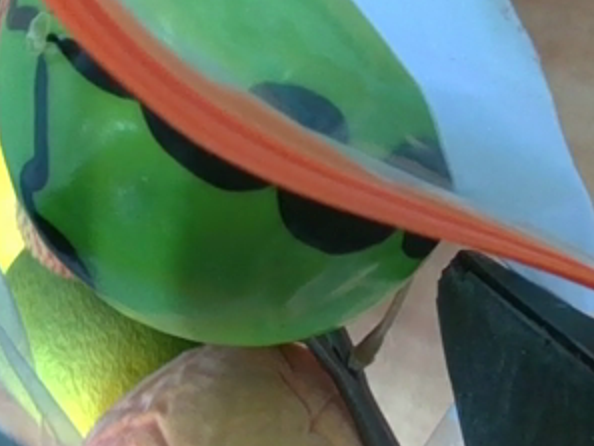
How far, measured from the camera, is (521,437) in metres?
0.115

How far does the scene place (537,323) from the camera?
11.2 centimetres

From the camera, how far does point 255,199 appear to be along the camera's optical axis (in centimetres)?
11.8

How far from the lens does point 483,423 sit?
13.1 centimetres

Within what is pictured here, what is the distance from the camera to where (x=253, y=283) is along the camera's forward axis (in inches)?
4.89

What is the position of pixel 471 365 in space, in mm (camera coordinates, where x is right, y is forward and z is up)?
(26, 137, -22)

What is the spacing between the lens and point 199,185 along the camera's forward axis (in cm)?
11.7

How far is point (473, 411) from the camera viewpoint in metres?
0.136

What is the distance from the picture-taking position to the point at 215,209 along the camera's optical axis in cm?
11.8

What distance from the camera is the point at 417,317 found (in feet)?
0.916
